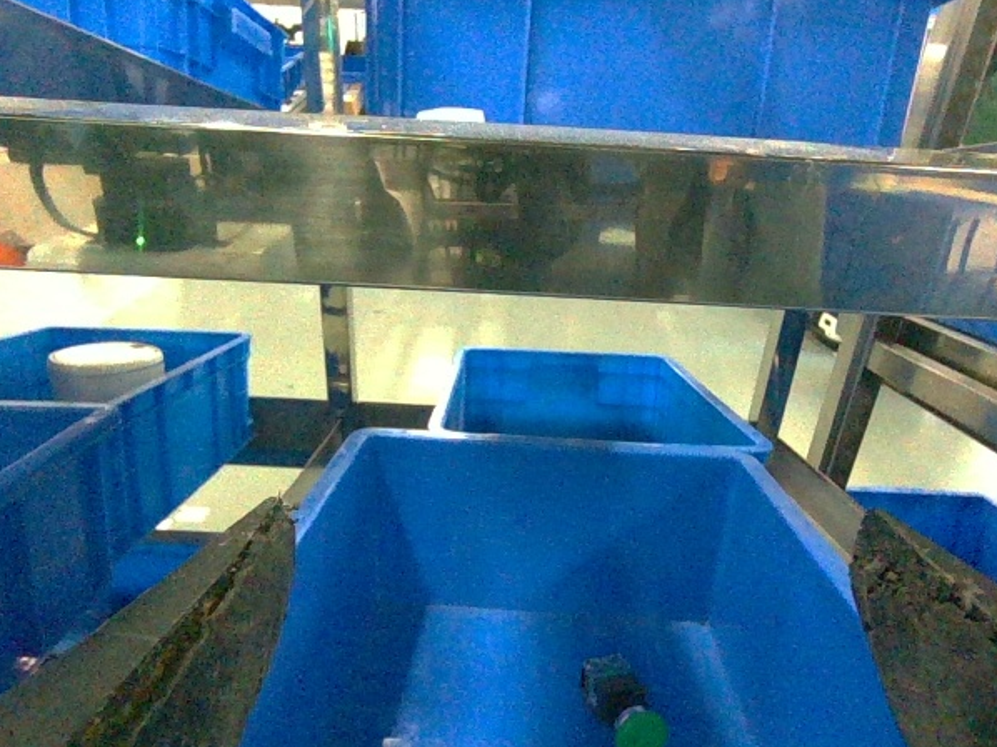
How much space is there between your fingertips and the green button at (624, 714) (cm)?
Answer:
Approximately 42.8 centimetres.
